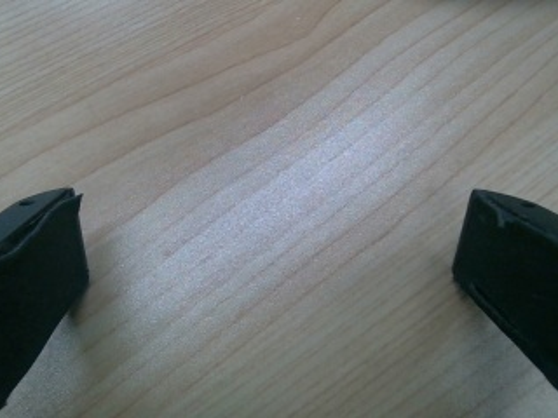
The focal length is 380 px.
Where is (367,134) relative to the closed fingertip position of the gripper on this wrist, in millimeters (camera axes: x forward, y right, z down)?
(1, 25, -28)

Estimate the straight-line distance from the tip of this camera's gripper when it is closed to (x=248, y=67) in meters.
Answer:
0.05

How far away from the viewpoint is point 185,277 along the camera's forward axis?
0.09 meters

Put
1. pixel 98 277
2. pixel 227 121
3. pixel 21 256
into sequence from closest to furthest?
pixel 21 256, pixel 98 277, pixel 227 121

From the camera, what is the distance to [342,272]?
0.10 meters

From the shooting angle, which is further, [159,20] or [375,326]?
[159,20]

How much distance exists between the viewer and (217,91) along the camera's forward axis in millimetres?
115

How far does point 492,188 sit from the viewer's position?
0.11 metres

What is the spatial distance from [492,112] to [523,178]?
23 mm

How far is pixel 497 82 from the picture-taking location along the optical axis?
12.7 cm

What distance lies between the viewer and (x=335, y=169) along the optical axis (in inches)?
4.25

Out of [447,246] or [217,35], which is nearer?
[447,246]

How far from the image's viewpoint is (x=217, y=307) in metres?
0.09

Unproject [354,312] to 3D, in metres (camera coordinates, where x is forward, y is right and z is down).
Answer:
(0.093, 0.018, 0.025)

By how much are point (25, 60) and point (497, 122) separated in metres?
0.15

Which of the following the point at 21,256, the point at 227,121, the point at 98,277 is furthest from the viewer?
the point at 227,121

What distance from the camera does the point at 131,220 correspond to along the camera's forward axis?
0.314 feet

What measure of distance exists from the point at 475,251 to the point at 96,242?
8.7 centimetres

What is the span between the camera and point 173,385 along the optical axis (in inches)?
3.23

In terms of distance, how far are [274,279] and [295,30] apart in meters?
0.09

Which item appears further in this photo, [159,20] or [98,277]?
[159,20]

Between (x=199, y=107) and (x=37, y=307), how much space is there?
0.232 ft

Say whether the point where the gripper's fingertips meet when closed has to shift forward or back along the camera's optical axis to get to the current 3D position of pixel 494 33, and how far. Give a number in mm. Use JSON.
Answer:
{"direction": "forward", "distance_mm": 22}

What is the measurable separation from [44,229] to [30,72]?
0.07 metres

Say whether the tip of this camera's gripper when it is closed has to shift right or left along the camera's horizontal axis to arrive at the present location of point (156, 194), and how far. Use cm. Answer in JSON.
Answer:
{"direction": "left", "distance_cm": 3.3}

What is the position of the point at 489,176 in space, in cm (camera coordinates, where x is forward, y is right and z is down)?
(11.2, 5.9, -0.9)

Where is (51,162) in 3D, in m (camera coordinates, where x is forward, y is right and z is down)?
(0.100, -0.064, -0.013)
